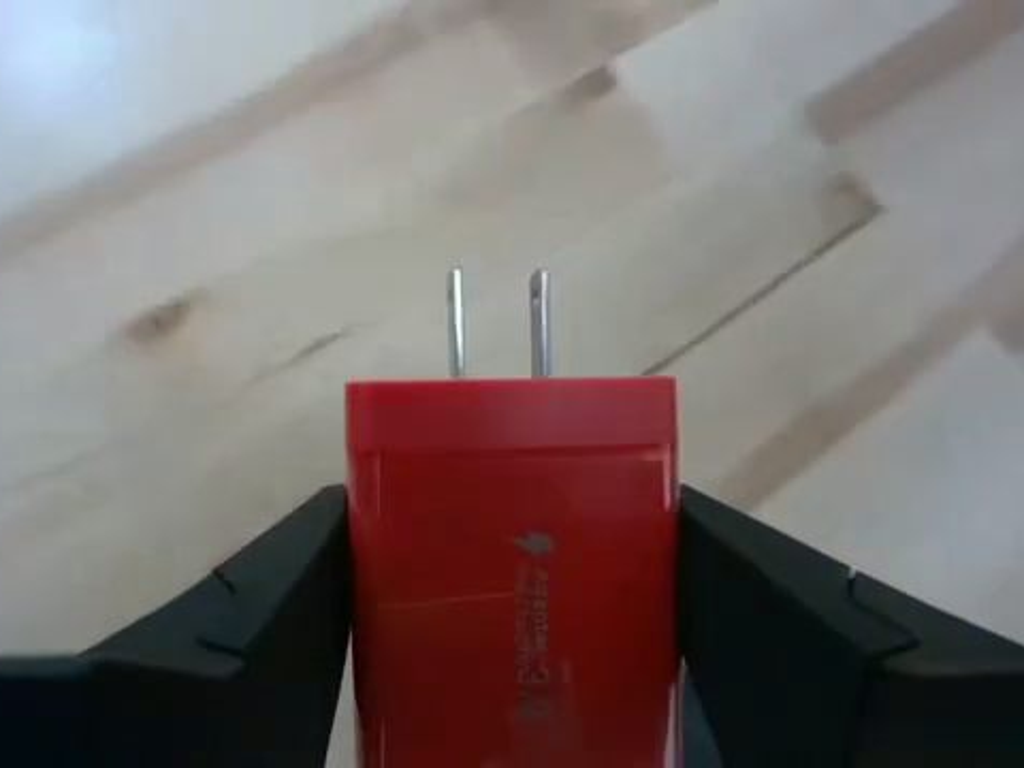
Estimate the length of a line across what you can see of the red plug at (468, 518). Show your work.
Actual size ~ 4.3 cm
Opposite edges: (350, 518), (675, 518)
Apparent size = 675 - 350 = 325 px
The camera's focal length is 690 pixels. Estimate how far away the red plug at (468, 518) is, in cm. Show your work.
Distance from the camera = focal length * actual size / apparent size = 690 * 4.3 / 325 = 9.1 cm
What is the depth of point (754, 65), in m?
0.223
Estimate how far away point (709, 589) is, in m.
0.087
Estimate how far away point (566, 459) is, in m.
0.092
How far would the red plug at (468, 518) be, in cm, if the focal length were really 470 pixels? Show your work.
Distance from the camera = focal length * actual size / apparent size = 470 * 4.3 / 325 = 6.2 cm
